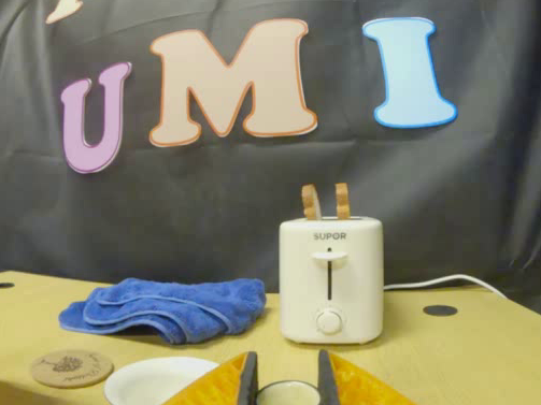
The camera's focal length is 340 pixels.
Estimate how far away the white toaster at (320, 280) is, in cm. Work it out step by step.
Actual size ≈ 13.2 cm
Endpoints: (280, 280), (382, 280)
Size in the image = 382 - 280 = 102 px
Depth = focal length · actual size / size in the image = 340 · 13.2 / 102 = 44.0 cm
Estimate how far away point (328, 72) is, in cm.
73.5
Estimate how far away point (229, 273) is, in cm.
81.9
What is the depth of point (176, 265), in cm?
83.9
